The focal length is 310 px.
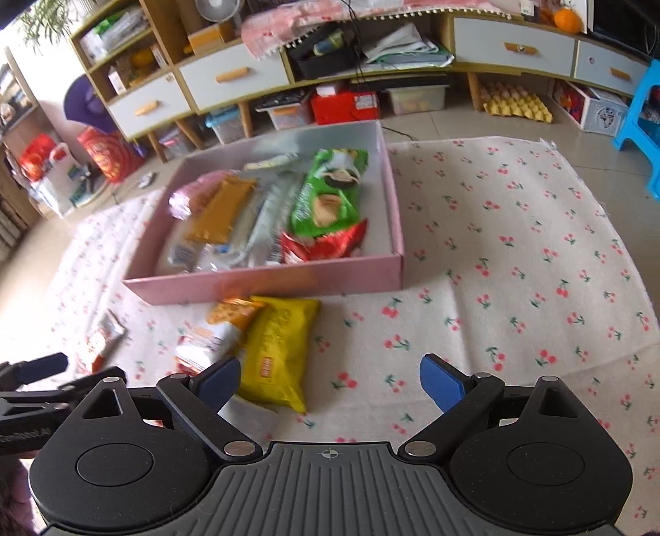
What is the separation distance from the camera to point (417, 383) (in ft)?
0.64

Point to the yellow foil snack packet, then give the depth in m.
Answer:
[278,354], 0.198 m

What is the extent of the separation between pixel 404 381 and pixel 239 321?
123 mm

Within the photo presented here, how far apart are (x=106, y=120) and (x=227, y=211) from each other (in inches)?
50.56

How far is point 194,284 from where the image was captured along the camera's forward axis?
0.782 feet

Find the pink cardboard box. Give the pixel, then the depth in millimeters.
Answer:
(268, 280), 229 millimeters

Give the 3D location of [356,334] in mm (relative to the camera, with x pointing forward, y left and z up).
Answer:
(226, -18, -37)

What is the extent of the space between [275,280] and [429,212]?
0.510ft

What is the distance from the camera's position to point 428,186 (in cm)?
29.3

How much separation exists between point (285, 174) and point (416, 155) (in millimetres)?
152

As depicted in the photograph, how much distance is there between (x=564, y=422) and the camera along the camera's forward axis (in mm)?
54

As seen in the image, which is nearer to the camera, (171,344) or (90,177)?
(171,344)

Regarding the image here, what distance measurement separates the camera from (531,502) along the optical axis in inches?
1.38

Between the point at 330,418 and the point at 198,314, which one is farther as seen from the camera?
the point at 198,314

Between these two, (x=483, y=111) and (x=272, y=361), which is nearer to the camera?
(x=272, y=361)

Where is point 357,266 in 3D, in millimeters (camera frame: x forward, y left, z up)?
(212, -18, 12)

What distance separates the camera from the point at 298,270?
0.22 metres

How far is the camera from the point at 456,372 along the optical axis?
103 mm

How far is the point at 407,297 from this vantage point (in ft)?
0.77
